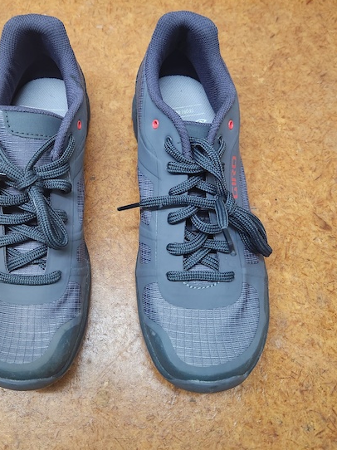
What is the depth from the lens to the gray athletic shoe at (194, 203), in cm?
34.5
